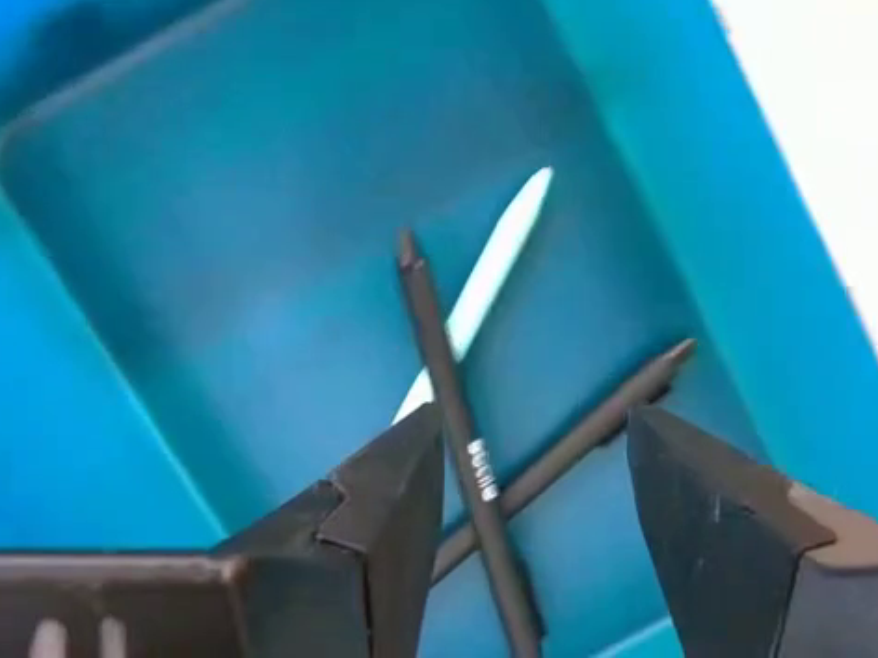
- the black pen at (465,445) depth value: 18 cm
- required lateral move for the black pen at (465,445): left
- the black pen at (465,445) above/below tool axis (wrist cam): 4 cm down
